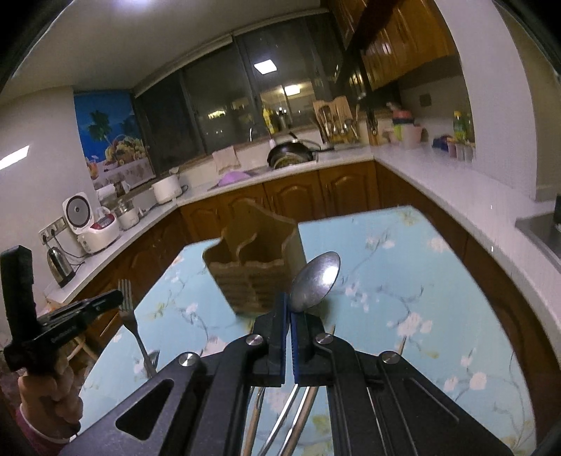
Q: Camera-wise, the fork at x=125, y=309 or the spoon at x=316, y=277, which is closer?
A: the spoon
